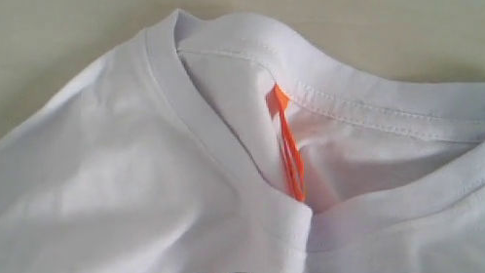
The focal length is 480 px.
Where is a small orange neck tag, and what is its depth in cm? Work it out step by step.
Location: (294, 163)
Opposite edges: (278, 85), (301, 201)
Size in pixels = √((301 - 278)² + (201 - 85)²) = 118 px
Physical size ≈ 5.4 cm
Distance = focal length · physical size / size in pixels = 480 · 5.4 / 118 = 22.0 cm
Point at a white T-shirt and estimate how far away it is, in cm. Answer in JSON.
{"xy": [142, 182], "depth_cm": 23.5}
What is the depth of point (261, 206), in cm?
21.9
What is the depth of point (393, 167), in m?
0.20
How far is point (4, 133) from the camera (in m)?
0.26
